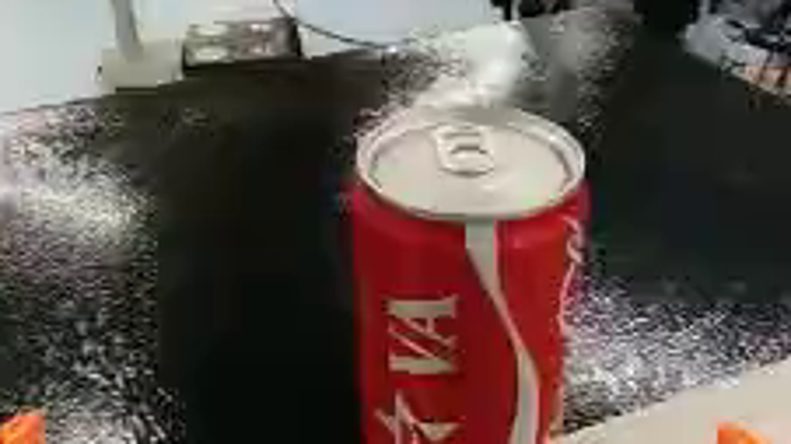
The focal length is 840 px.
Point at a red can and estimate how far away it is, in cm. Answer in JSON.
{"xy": [467, 201], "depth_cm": 18.7}
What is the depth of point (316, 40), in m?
2.77
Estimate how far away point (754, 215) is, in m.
0.37
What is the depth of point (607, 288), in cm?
33.1
